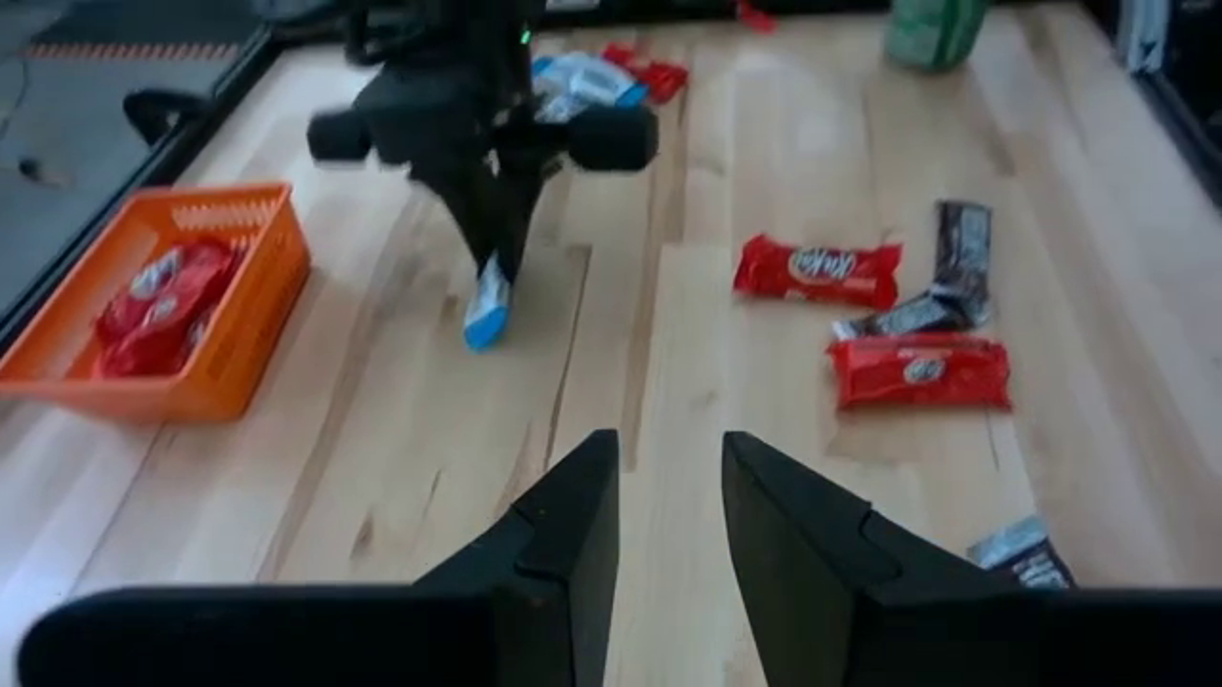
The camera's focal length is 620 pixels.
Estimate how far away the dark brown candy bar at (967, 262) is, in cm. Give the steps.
Real span: about 2.7 cm
Edge pixels: (937, 262), (988, 263)
Apparent span = sqrt((988 - 937)^2 + (263 - 262)^2) = 51 px
Depth = focal length * real span / apparent span = 620 * 2.7 / 51 = 32.8 cm
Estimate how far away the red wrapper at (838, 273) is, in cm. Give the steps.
Real span: about 8.4 cm
Edge pixels: (738, 266), (895, 277)
Apparent span = sqrt((895 - 738)^2 + (277 - 266)^2) = 157 px
Depth = focal length * real span / apparent span = 620 * 8.4 / 157 = 33.2 cm
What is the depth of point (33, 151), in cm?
243.4
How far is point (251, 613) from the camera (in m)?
0.035
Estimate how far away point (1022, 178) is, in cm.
38.8
